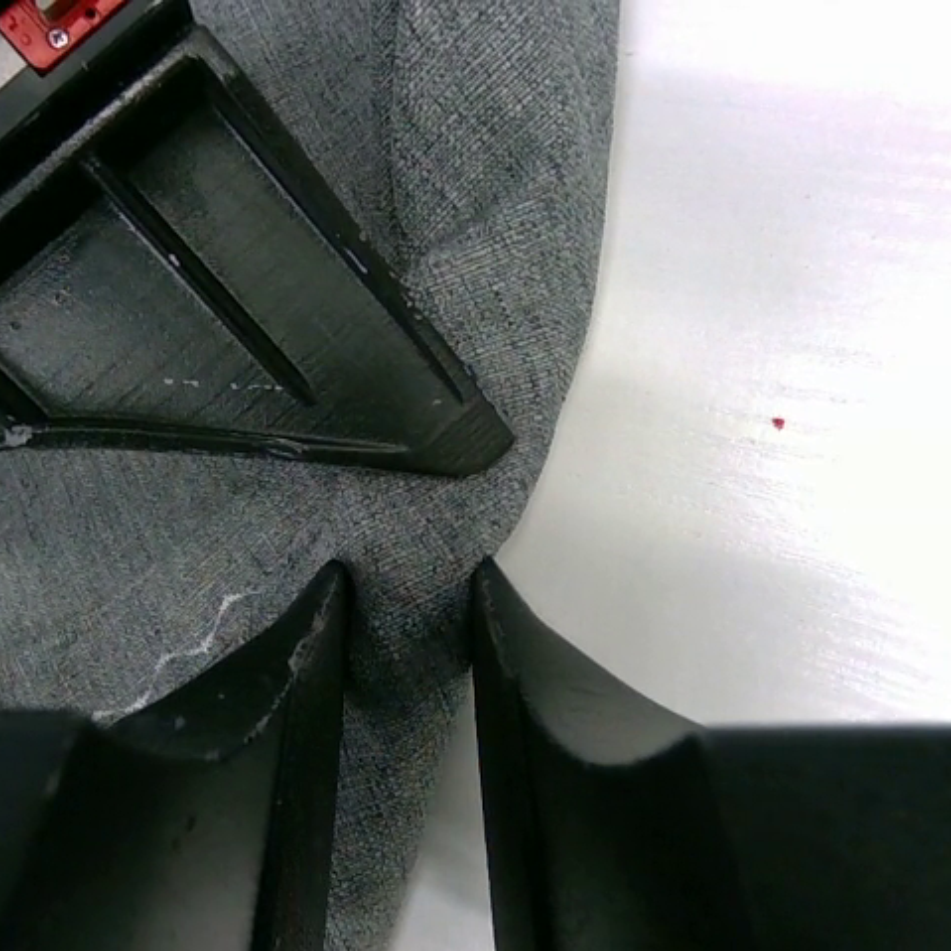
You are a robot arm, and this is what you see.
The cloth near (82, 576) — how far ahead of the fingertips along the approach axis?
0.6 in.
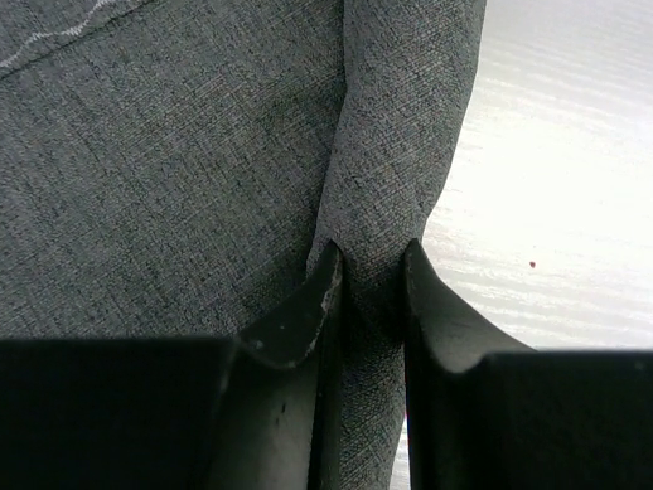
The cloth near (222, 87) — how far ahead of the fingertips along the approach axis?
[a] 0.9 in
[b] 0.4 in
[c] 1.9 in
[c] 1.9 in
